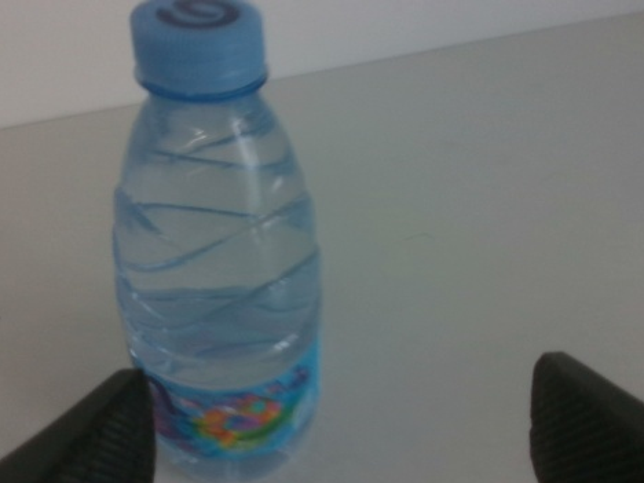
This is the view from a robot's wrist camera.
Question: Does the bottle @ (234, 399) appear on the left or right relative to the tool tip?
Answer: left

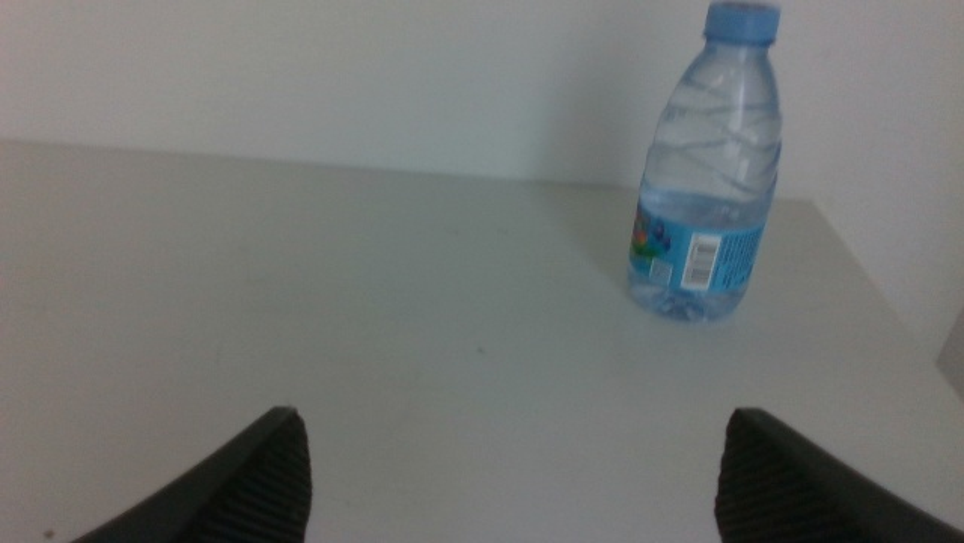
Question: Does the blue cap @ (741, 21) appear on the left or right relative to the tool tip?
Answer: right

